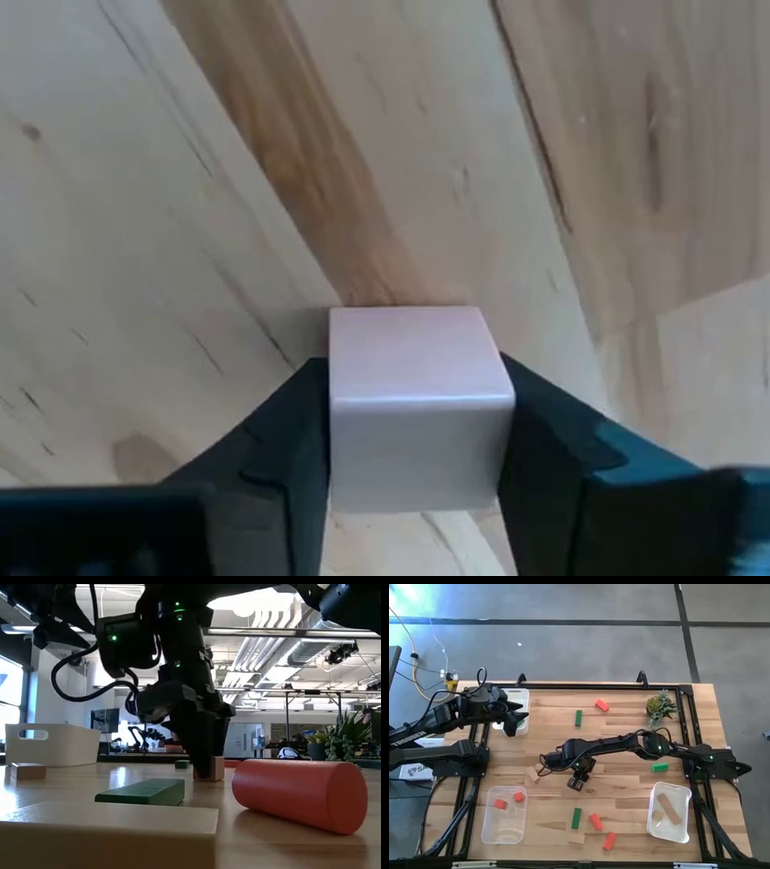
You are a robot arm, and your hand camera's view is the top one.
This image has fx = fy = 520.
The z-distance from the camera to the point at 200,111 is 8.3cm.
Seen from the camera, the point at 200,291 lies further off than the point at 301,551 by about 2.7cm.
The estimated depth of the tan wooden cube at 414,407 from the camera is 8.3cm.
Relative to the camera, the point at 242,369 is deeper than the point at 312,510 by 3.2cm.
